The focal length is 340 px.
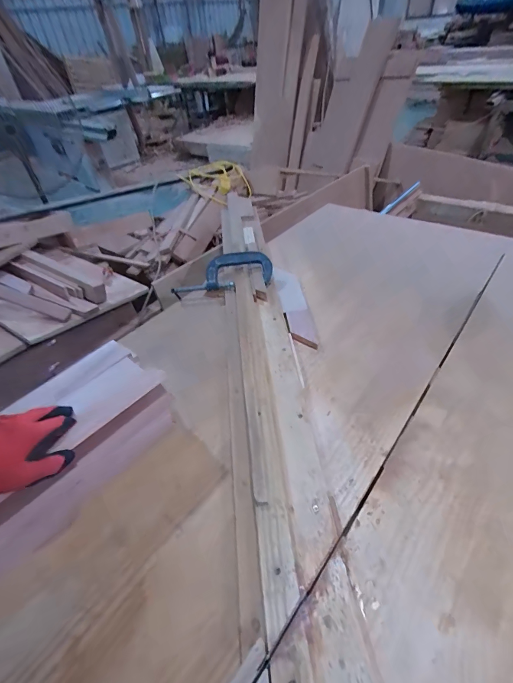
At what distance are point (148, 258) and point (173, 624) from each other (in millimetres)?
1258

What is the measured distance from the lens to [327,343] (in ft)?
2.437

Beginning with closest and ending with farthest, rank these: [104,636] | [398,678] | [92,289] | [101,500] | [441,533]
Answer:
[398,678], [104,636], [441,533], [101,500], [92,289]

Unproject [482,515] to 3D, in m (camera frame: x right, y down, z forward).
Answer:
(0.302, 0.233, 0.451)

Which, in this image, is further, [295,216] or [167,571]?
[295,216]

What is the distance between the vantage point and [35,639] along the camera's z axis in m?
0.397

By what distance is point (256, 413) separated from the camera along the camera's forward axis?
1.830 feet

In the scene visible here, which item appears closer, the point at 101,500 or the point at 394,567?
the point at 394,567

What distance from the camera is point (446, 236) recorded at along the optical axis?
1.165 metres

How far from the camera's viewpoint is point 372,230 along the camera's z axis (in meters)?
1.332

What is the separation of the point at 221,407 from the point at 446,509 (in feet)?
1.217

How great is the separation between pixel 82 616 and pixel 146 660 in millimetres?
98

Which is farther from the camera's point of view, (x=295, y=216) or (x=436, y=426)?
(x=295, y=216)

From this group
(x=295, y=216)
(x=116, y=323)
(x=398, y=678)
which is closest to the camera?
(x=398, y=678)

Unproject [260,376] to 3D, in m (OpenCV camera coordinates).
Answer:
(0.008, 0.066, 0.639)

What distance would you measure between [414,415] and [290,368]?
0.758ft

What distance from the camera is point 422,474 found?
50.0cm

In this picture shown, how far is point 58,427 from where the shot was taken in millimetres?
451

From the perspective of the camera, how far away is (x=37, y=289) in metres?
1.093

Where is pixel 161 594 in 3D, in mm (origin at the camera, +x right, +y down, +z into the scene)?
(-119, 318, 423)

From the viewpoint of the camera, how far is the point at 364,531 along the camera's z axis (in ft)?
1.486

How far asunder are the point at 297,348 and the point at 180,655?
1.688 feet

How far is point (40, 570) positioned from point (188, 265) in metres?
1.039
